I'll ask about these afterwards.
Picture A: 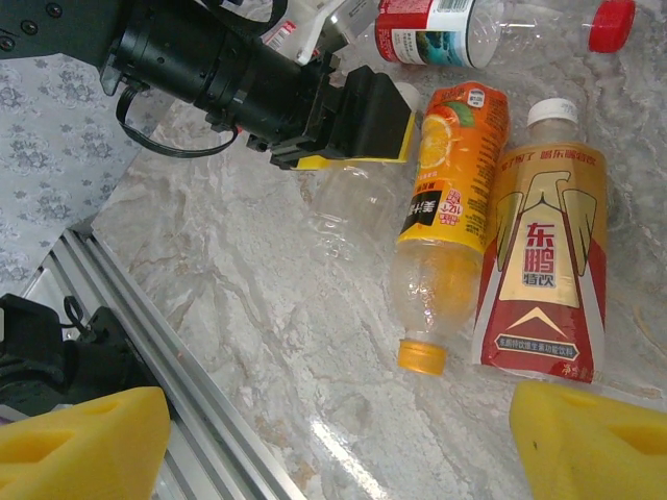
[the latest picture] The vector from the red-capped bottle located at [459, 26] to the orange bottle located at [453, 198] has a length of 15.0 centimetres.
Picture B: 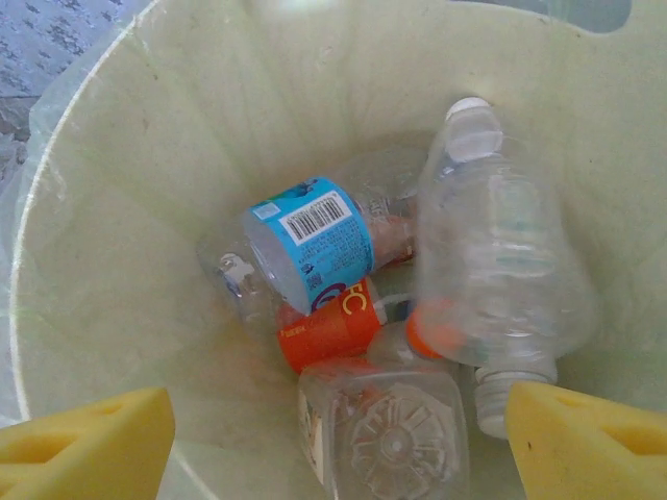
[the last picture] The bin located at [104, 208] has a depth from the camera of 17.9 centimetres.
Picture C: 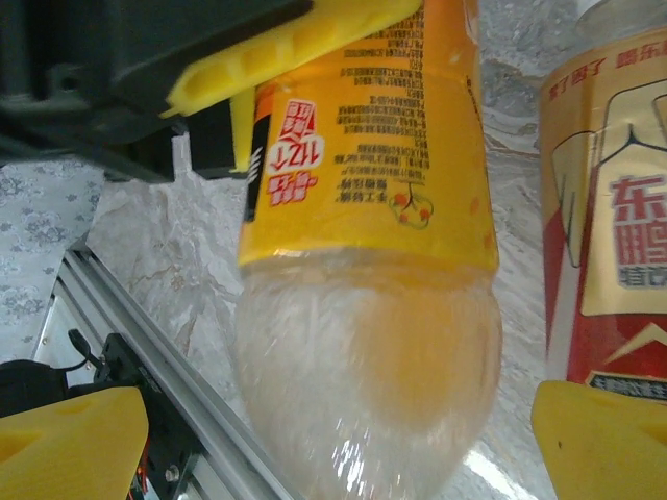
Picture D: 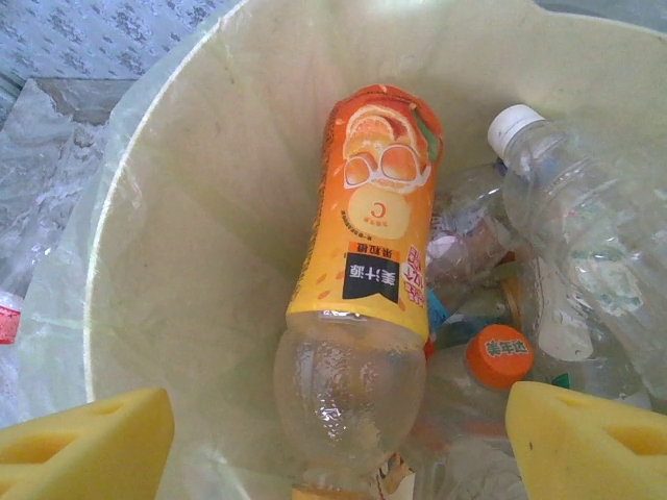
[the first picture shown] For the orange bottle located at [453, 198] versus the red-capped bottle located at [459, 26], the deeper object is the red-capped bottle.
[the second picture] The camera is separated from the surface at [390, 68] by 23.6 centimetres.
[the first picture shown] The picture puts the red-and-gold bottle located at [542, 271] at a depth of 21.6 centimetres.
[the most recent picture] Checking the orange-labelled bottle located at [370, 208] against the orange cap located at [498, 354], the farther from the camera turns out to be the orange cap.
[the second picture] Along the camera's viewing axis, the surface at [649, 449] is 6.9 centimetres out.
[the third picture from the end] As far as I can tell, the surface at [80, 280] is 16.2 centimetres from the camera.
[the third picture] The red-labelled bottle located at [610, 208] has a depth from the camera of 13.8 centimetres.
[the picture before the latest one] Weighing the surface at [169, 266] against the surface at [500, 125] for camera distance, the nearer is the surface at [500, 125].
